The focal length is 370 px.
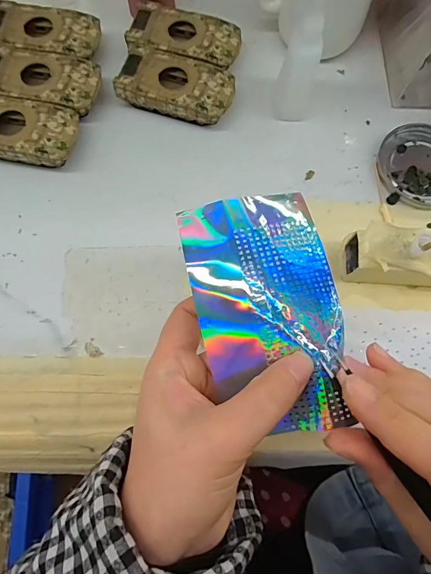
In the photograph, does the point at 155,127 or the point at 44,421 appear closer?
the point at 44,421

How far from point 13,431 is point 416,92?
423mm

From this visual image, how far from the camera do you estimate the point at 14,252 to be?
287 mm

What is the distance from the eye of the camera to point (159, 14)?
1.080 ft

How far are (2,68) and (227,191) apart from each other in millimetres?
214

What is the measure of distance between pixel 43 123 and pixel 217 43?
0.165 metres

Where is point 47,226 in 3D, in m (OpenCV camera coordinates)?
(-0.135, -0.049, 0.295)

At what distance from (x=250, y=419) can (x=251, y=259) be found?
7.7 cm

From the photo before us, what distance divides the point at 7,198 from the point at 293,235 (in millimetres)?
238

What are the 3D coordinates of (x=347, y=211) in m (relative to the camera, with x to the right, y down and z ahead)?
(0.109, -0.063, 0.306)

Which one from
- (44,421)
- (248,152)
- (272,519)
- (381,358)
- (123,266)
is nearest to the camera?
(381,358)

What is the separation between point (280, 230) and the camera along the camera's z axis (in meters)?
0.195

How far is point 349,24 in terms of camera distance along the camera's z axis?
326 millimetres

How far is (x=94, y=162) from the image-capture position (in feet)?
1.018

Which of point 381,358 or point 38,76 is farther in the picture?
point 38,76

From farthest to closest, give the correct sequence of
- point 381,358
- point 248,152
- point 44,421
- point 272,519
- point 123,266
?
point 272,519
point 248,152
point 123,266
point 44,421
point 381,358

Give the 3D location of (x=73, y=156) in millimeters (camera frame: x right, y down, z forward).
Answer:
(-119, -110, 308)

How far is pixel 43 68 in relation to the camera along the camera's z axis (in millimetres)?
310

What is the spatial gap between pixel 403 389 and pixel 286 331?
0.057 metres

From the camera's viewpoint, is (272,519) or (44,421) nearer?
(44,421)

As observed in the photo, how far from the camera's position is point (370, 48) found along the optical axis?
1.169 feet

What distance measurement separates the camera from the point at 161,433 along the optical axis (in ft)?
0.537

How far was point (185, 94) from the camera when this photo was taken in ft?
0.999
